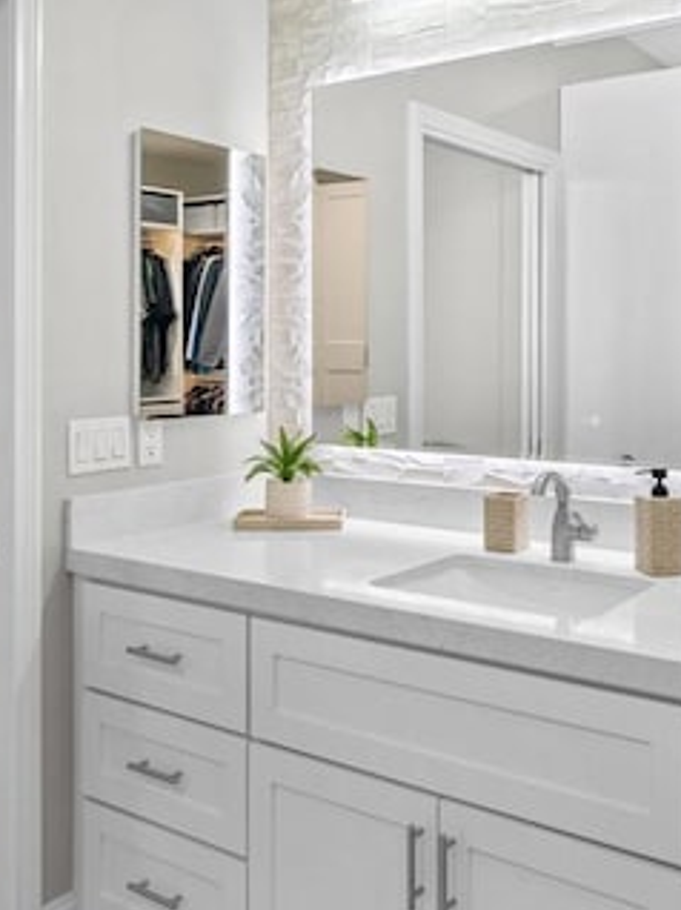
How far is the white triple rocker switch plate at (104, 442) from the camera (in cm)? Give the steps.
Edges: (67, 445), (133, 445)
Actual size ≈ 14.0 cm
Size in the image = 133 − 67 = 66 px
Focal length ≈ 1000 px
Distance from the camera = focal length × actual size / size in the image = 1000 × 14.0 / 66 = 212.1 cm
